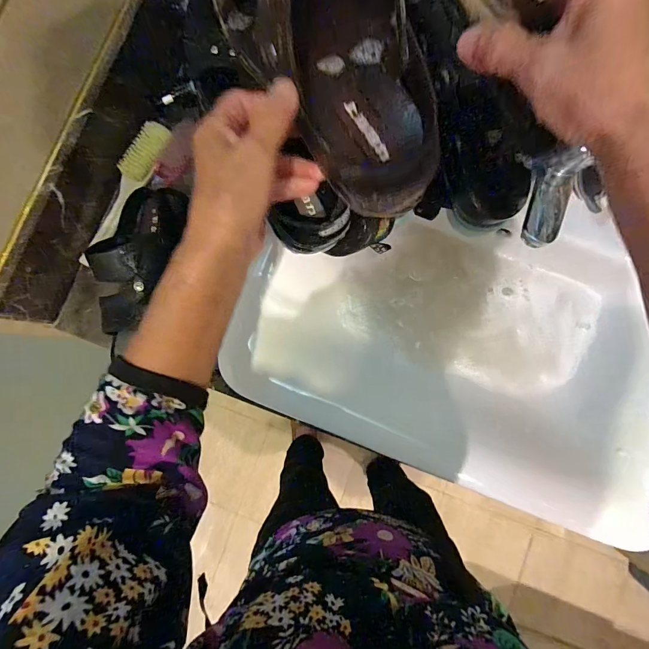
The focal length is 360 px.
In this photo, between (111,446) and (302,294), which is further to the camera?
(302,294)

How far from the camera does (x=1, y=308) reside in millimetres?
443

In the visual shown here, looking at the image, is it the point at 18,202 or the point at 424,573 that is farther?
the point at 18,202

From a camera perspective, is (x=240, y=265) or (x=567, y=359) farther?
(x=567, y=359)

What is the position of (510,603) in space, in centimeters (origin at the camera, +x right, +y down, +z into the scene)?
(57.4, 86.0, 110.9)

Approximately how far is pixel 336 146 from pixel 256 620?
0.322 m

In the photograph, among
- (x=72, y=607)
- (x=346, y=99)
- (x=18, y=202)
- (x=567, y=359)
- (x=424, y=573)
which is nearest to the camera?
(x=72, y=607)

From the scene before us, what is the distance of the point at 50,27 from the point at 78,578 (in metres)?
0.524

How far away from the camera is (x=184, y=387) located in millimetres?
244

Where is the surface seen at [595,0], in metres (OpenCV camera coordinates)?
(0.128, -0.153, 0.170)

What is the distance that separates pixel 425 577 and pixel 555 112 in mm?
392

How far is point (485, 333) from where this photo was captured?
48.9cm

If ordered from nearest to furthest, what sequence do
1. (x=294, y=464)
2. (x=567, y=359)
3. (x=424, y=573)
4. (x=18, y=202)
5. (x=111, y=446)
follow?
(x=111, y=446) → (x=424, y=573) → (x=18, y=202) → (x=567, y=359) → (x=294, y=464)

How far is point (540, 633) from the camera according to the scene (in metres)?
1.056

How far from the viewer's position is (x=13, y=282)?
1.465 feet

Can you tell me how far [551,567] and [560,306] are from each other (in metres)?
1.021

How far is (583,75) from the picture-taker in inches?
6.72

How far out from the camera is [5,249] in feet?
1.394

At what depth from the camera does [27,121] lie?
0.401 m

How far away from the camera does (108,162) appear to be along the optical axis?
506 mm

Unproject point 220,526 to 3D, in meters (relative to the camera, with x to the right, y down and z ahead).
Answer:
(-0.330, 0.643, 1.143)

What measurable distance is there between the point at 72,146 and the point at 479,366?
1.962ft

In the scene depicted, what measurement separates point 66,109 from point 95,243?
173mm
